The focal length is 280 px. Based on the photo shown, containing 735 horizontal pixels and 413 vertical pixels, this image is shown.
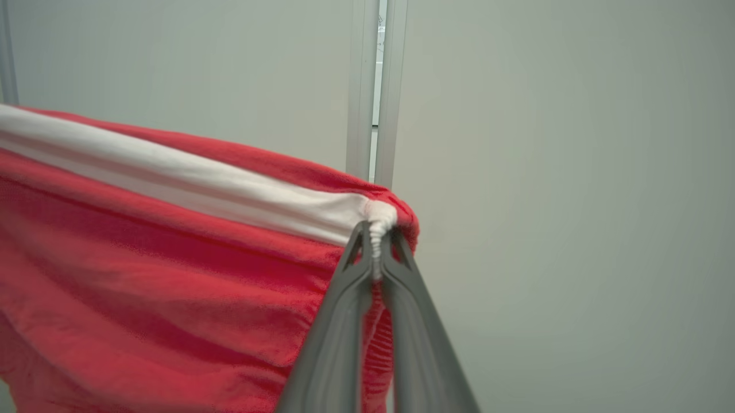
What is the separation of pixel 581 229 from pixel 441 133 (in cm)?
23.3

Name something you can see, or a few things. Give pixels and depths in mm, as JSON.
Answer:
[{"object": "upright metal post", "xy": [363, 86], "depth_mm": 425}]

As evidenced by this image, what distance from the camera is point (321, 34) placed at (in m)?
0.41

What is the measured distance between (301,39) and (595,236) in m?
0.50

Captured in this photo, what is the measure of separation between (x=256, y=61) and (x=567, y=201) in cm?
48.4

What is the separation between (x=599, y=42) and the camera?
13.63 inches

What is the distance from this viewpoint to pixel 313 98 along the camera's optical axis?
431 mm

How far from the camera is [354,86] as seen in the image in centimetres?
42.4

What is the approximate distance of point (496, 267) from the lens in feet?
1.36

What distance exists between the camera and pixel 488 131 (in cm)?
38.1

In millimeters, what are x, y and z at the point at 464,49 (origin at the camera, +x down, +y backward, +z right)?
(-206, -374, 128)

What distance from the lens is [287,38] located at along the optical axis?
0.41 metres

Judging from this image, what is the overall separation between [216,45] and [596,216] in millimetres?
601

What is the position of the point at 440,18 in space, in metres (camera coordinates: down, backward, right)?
(-0.249, -0.375, 0.097)

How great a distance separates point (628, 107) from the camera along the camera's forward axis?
1.155ft
